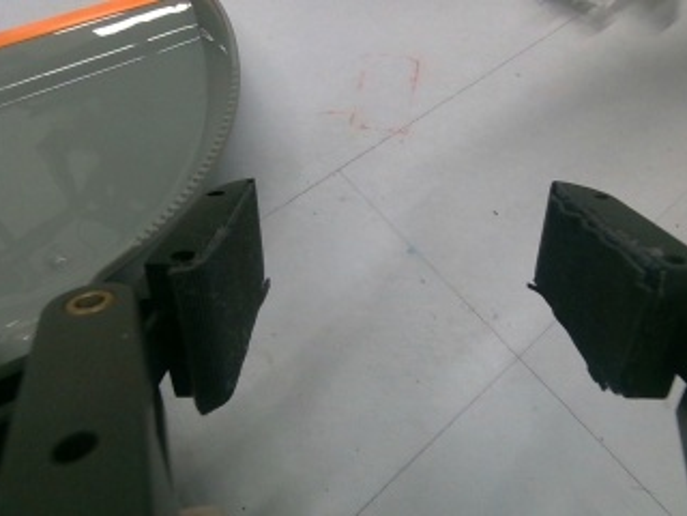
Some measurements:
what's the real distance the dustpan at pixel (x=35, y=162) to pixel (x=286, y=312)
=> 4.3 inches
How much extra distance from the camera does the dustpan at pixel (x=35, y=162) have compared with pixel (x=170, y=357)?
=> 3.7 inches
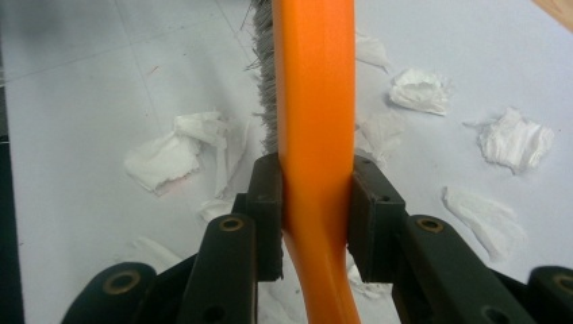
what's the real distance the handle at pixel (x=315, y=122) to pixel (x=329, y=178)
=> 0.7 inches
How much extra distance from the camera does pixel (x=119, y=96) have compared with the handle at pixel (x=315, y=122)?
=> 6.2 inches
